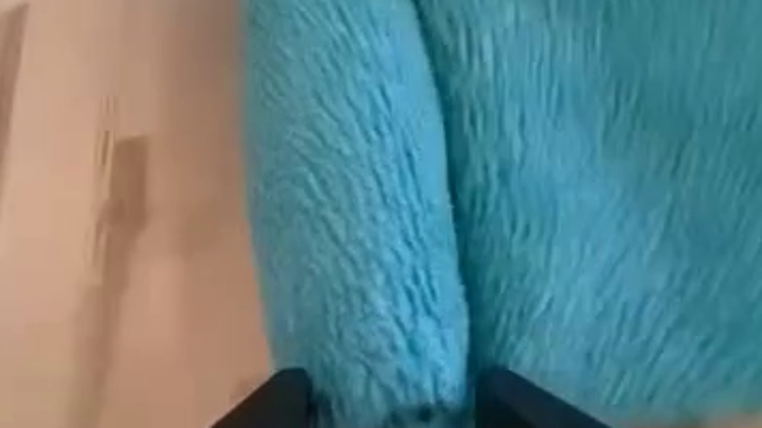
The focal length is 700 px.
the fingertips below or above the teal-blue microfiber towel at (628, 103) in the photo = below
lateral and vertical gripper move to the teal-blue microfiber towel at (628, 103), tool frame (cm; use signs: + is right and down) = 4.1, -4.2
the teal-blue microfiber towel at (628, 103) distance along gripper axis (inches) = 1.1
